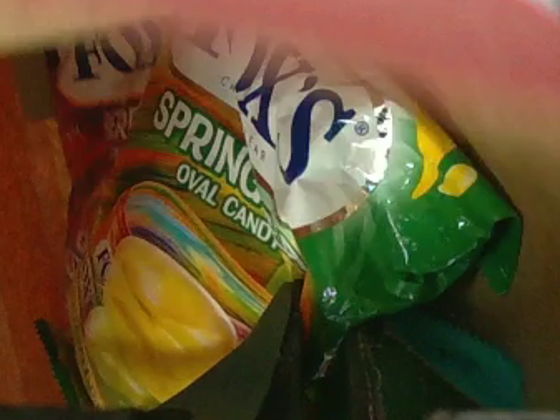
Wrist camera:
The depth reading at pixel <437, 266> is 11.6 centimeters.
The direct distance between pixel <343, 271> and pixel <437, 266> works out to 1.8 centimeters.
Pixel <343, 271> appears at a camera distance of 12.4 centimeters.
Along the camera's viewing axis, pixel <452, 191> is 11.7 centimeters out.
